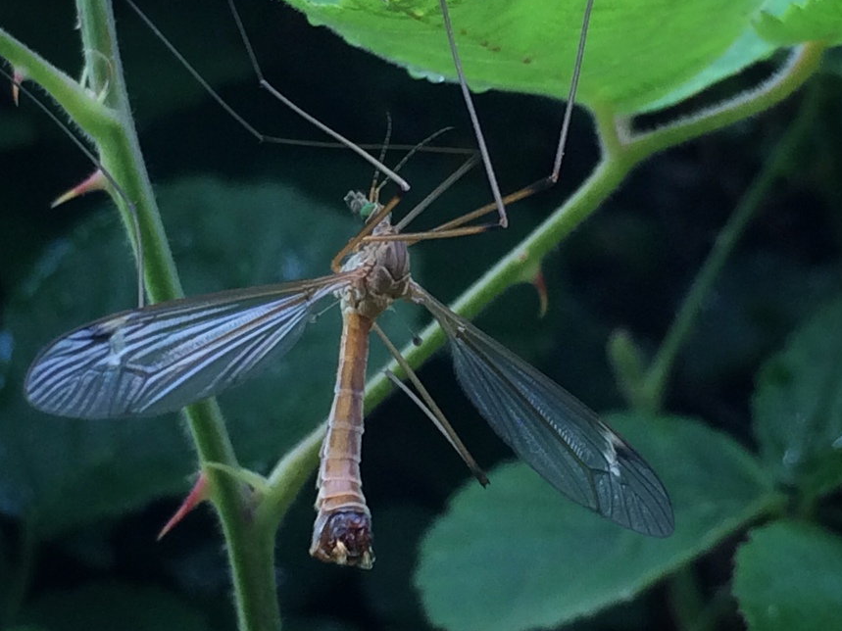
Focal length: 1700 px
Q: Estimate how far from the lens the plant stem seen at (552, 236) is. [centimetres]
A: ~8.9 centimeters
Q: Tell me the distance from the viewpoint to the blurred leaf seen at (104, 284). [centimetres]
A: ~12.0 centimeters
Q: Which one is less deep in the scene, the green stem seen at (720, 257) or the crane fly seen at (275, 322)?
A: the crane fly
